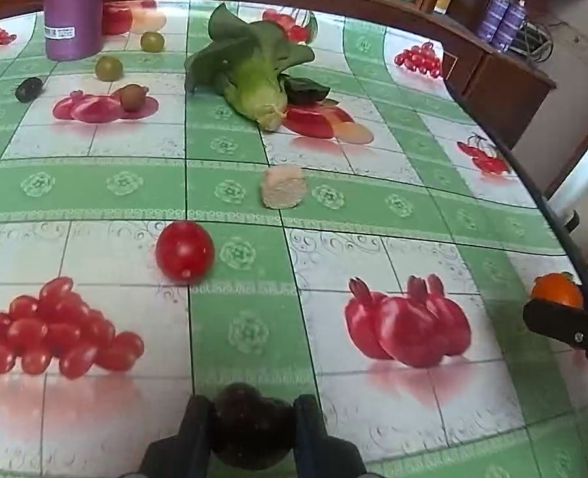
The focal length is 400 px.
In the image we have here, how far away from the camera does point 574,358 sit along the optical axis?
24.9 cm

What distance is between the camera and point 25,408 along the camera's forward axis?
132mm

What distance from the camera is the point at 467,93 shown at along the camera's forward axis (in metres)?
1.244

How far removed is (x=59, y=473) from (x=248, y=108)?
0.271 m

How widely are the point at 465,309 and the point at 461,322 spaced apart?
1.3cm

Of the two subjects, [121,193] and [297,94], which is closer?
[121,193]

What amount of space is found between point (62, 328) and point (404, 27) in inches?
53.15

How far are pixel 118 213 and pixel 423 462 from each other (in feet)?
0.701

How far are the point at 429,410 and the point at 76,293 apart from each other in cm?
19.1

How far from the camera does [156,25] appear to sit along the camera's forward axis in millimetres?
411

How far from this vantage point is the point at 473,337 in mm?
230

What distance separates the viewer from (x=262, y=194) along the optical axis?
0.242 m

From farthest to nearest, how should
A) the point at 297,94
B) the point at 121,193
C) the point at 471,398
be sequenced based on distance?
1. the point at 297,94
2. the point at 121,193
3. the point at 471,398

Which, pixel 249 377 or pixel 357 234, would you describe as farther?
pixel 357 234

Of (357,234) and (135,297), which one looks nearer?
(135,297)

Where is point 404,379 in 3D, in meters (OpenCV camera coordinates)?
(0.059, 0.072, 0.196)

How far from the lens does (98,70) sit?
1.013 ft

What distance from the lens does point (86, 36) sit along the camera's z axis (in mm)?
333

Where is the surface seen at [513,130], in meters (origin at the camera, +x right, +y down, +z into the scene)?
(0.883, -0.465, 1.407)

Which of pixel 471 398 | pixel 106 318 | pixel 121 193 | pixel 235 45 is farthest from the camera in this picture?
pixel 235 45

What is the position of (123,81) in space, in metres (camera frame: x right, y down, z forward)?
(-0.150, -0.150, 0.324)

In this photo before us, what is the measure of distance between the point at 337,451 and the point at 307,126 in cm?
29.4

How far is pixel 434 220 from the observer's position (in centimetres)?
29.7
